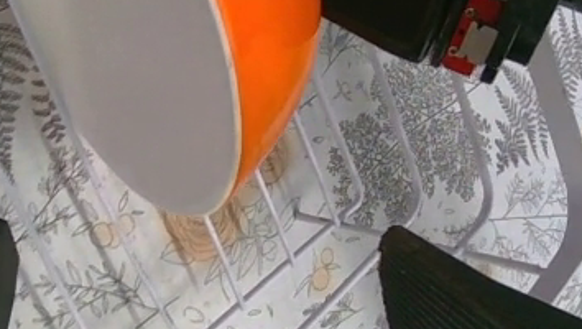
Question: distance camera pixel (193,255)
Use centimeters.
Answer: 28.5 cm.

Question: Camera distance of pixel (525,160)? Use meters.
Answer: 0.474 m.

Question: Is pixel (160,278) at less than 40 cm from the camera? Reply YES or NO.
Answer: YES.

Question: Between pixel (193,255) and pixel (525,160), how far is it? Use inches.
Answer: 10.6 in.

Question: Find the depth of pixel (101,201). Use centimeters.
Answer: 25.4 cm.

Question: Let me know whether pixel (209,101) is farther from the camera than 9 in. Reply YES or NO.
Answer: NO.

